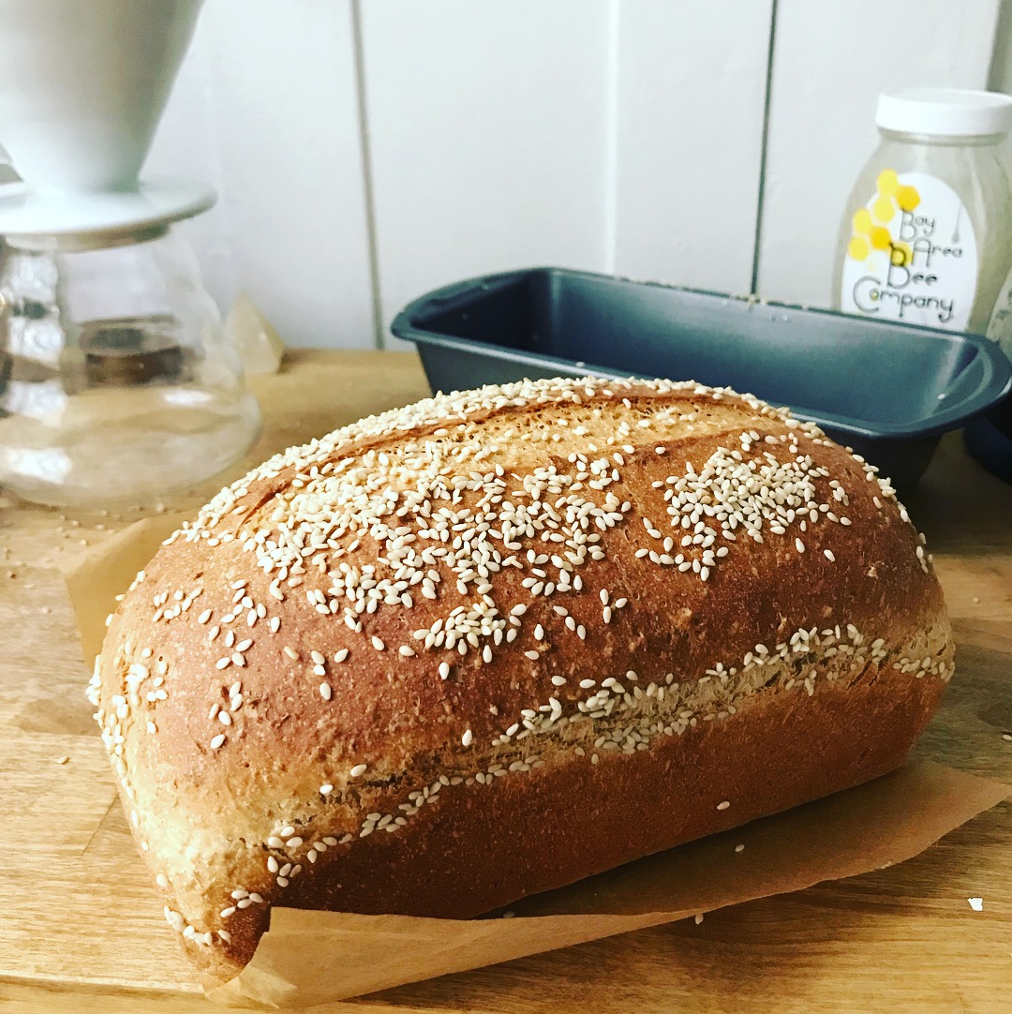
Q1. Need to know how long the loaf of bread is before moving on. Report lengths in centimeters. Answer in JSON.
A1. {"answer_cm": 22.6}

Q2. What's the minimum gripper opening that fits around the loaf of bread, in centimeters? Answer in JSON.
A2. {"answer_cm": 13.6}

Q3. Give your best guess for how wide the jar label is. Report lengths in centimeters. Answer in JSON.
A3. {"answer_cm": 5.7}

